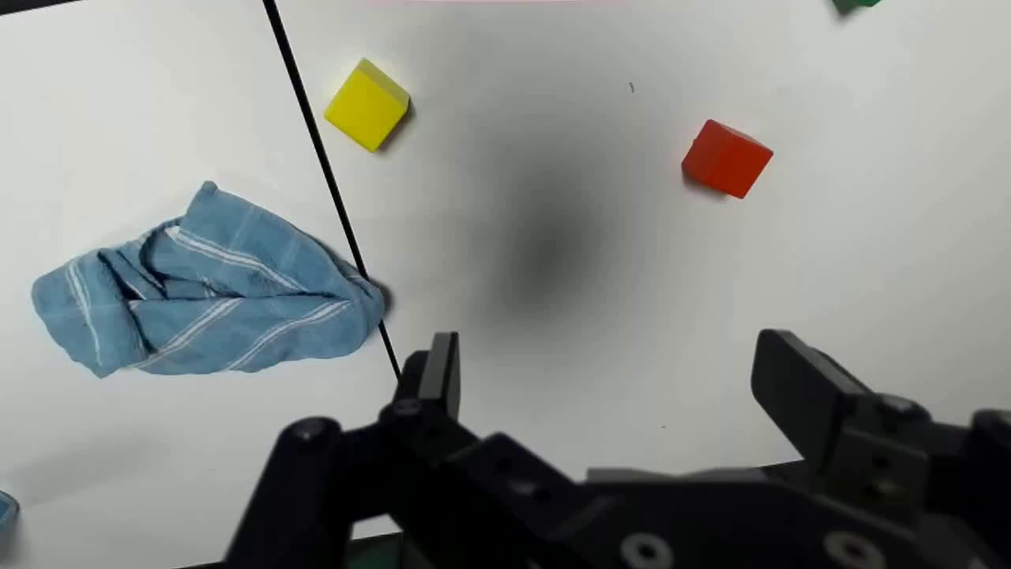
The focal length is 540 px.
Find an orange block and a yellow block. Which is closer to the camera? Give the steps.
Orange block: at (724, 163), depth ≈ 48.8 cm
Yellow block: at (366, 109), depth ≈ 43.8 cm
Depths: 43.8 < 48.8
Closer to the camera: yellow block
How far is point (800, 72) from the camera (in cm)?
50.1
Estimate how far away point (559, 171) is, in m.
0.536
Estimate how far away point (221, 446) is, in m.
0.700
